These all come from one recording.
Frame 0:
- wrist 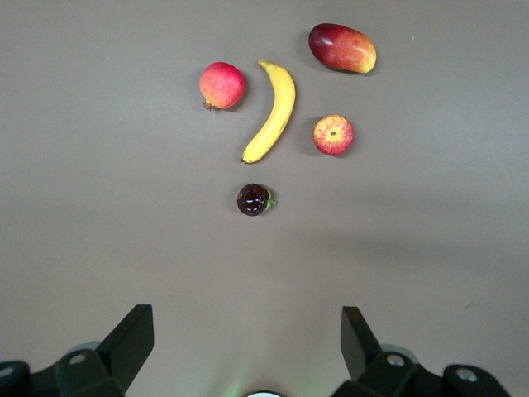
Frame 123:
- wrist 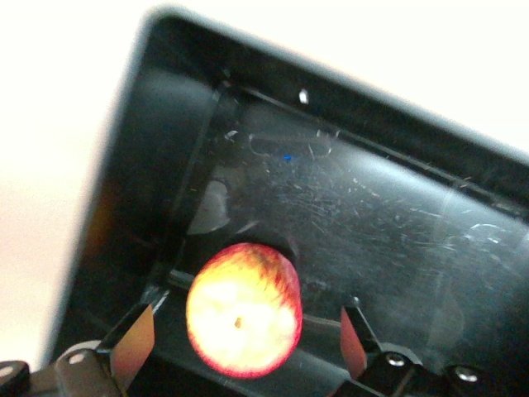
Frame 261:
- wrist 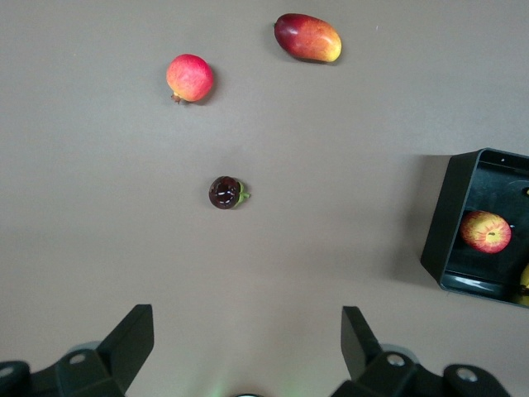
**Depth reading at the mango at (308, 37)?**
532 mm.

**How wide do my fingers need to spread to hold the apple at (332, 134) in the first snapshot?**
69 mm.

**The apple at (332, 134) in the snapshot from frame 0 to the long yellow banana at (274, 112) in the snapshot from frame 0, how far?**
112 mm.

